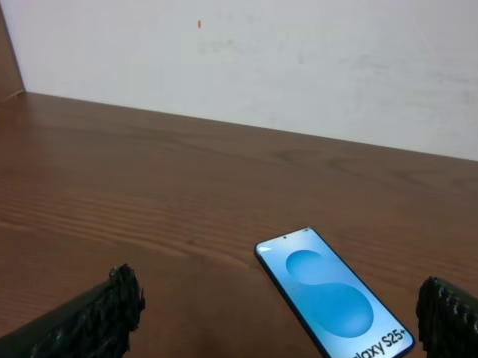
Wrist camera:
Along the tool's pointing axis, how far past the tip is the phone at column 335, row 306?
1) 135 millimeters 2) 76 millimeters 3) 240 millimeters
1)
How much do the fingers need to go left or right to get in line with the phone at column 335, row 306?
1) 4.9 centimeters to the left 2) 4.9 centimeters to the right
2)
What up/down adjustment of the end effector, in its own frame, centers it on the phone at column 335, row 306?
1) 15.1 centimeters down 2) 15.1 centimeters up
1)
